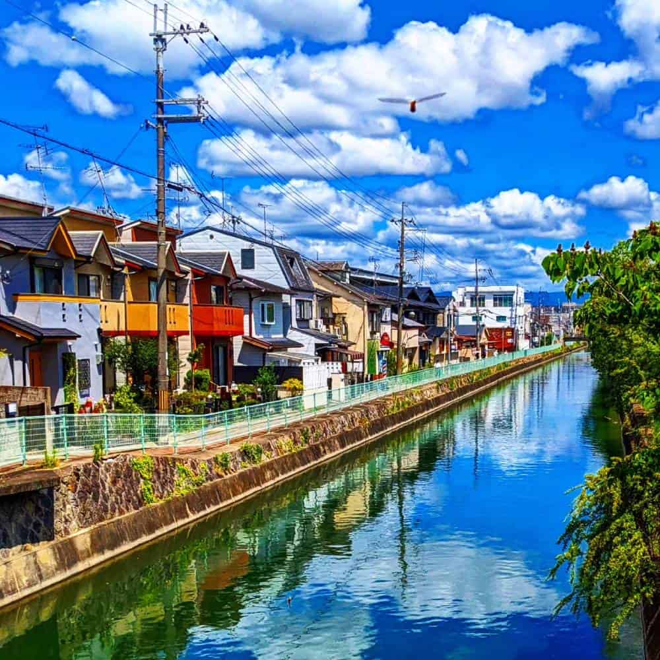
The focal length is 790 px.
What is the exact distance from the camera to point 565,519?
13.7 metres

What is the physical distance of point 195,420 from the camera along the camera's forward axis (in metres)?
23.3

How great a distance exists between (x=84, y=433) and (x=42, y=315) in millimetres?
9075

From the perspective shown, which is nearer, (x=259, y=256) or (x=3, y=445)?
(x=3, y=445)

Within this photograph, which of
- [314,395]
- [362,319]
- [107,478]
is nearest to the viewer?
[107,478]

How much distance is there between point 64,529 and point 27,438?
6.48 ft

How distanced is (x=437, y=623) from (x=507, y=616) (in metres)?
1.43

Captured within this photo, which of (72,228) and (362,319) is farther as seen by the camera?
(362,319)

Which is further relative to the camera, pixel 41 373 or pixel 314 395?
pixel 314 395

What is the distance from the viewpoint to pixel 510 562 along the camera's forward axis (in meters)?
18.7

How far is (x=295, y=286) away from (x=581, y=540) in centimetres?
3923

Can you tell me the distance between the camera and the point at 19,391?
67.4 feet

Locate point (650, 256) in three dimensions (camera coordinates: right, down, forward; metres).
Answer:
(2.94, -0.68, 7.27)

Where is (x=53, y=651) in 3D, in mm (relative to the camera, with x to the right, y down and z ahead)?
(-4898, 5694, 14047)

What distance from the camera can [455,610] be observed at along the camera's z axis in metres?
15.8

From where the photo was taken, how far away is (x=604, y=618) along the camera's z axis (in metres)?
14.8

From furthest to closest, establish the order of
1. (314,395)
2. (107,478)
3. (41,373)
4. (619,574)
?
(314,395)
(41,373)
(107,478)
(619,574)

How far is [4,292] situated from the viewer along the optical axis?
24.6 metres

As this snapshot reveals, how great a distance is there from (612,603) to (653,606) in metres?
2.36

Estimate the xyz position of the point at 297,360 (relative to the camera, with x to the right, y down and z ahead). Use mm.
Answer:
(-1786, 1712, 44188)

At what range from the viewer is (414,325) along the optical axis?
237 feet

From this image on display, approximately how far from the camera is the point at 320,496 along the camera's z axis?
2625 centimetres

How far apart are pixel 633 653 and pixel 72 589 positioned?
34.3 ft
